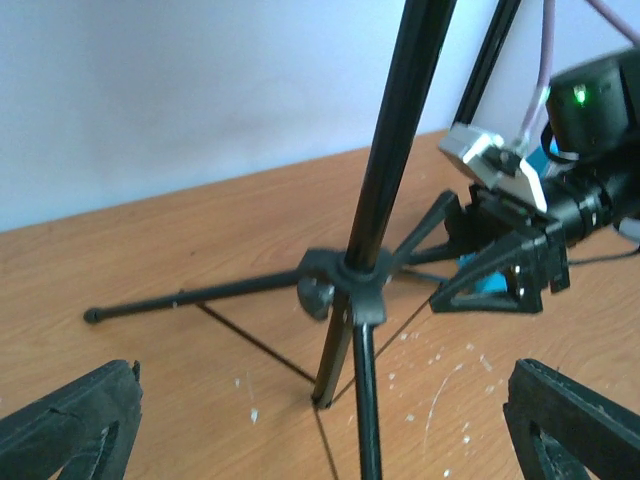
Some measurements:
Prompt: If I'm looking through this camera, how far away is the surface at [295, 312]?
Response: That's 0.470m.

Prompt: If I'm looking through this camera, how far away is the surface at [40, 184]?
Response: That's 0.503m.

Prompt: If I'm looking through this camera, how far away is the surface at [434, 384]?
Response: That's 0.421m.

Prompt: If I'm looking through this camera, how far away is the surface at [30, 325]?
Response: That's 0.414m.

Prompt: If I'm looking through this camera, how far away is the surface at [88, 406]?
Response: That's 0.075m.

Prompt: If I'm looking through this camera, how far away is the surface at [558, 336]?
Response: That's 0.489m.

